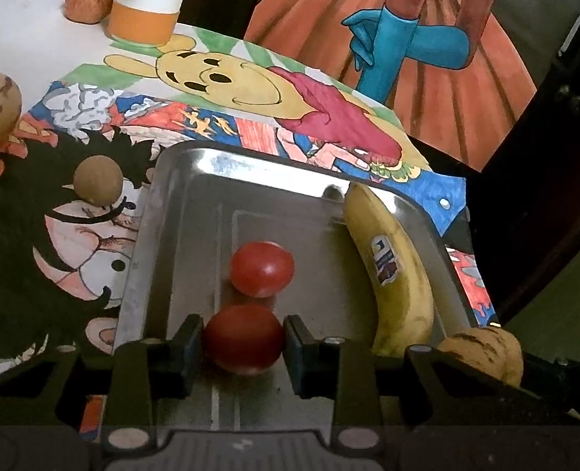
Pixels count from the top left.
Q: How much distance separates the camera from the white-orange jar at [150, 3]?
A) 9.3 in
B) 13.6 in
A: B
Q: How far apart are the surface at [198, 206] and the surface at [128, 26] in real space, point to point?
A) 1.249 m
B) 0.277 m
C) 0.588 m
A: B
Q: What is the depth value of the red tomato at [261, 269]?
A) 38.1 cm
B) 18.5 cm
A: B
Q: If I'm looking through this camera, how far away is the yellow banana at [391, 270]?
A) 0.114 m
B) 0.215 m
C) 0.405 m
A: B
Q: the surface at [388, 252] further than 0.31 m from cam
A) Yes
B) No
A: B
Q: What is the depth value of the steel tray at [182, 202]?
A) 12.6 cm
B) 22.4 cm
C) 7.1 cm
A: B
